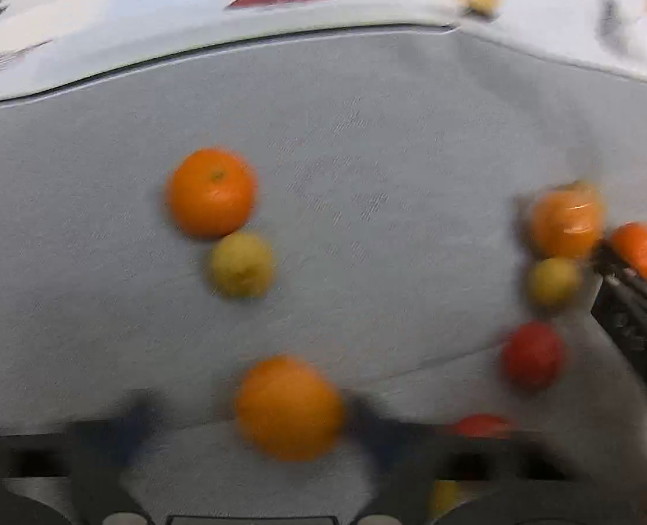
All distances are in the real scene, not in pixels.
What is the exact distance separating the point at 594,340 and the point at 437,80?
16.6cm

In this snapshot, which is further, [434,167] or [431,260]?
[434,167]

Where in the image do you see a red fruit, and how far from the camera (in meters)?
(533, 356), 0.167 meters

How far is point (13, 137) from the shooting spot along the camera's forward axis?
0.183 meters

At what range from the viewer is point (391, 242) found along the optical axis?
0.616 feet

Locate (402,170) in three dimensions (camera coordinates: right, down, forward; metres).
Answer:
(0.039, -0.044, 0.204)

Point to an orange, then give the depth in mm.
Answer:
(289, 408), 128 mm

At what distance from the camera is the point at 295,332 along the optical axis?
165 millimetres

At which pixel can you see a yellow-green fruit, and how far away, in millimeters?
(241,264), 158 millimeters

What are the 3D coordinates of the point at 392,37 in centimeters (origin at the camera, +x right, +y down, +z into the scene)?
(4.7, -13.8, 23.9)

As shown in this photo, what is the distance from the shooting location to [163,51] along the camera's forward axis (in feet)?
0.708

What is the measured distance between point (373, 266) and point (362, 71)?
0.117 metres

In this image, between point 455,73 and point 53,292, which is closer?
point 53,292

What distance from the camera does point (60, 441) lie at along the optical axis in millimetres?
74

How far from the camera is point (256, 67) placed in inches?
8.62

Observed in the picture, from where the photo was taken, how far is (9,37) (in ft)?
0.716

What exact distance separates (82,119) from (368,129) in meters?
0.148

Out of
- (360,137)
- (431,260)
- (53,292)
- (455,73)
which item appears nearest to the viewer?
(53,292)

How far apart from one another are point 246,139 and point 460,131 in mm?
115

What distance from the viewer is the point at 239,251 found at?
0.159 meters
